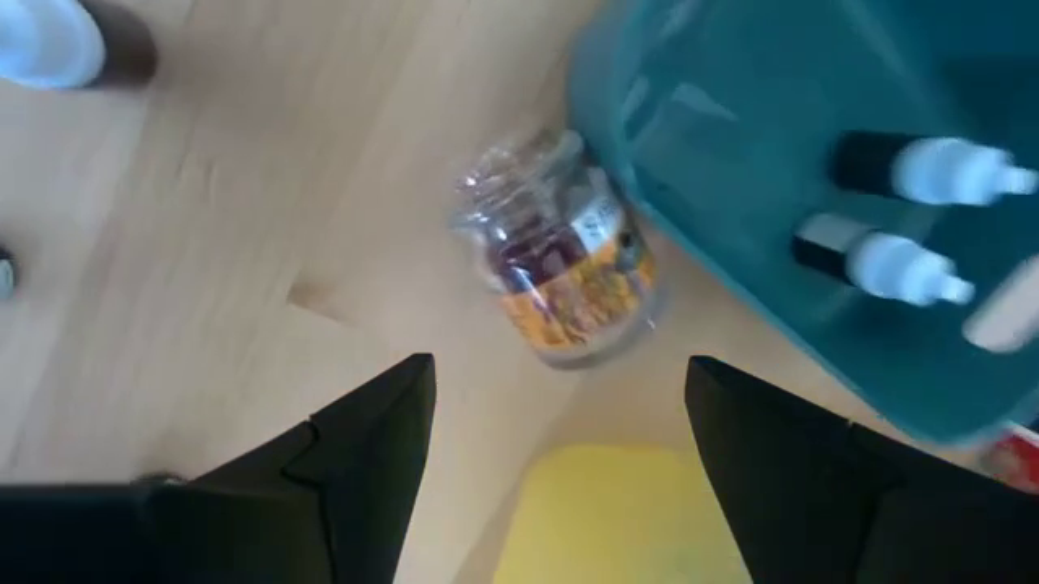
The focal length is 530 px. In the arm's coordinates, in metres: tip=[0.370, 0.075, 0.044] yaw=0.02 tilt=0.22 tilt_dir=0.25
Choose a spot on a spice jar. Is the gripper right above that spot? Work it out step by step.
Spice jar: pixel (564, 258)
Where the gripper would land: (543, 339)
Offset right in the picture ≈ 0.003 m
Offset up in the picture ≈ 0.021 m
Picture right, in the arm's axes = (cos(yaw), sin(yaw)) = (cos(0.02), sin(0.02)) = (1.000, 0.020)
Picture up, in the arm's axes = (-sin(yaw), cos(yaw)) = (-0.020, 1.000)
Move = offset right × picture right + offset up × picture up = 0.003 × (1.000, 0.020) + 0.021 × (-0.020, 1.000) = (0.003, 0.021) m
New position = tip + move = (0.370, 0.075) + (0.003, 0.021) = (0.373, 0.096) m
Length of the move = √(0.003² + 0.021²) = 0.021 m
Lined up (within 0.02 m)? 0.021 ≥ 0.02, so no
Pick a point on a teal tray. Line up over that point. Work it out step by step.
Teal tray: pixel (723, 86)
Where the gripper would land: (543, 339)
Offset right in the picture ≈ 0.061 m
Offset up in the picture ≈ 0.061 m
Picture right, in the arm's axes = (cos(yaw), sin(yaw)) = (cos(0.02), sin(0.02)) = (1.000, 0.020)
Picture up, in the arm's axes = (-sin(yaw), cos(yaw)) = (-0.020, 1.000)
Move = offset right × picture right + offset up × picture up = 0.061 × (1.000, 0.020) + 0.061 × (-0.020, 1.000) = (0.060, 0.062) m
New position = tip + move = (0.370, 0.075) + (0.060, 0.062) = (0.430, 0.137) m
Length of the move = √(0.060² + 0.062²) = 0.086 m
Lined up before moving (within 0.02 m)? 0.086 ≥ 0.02, so no
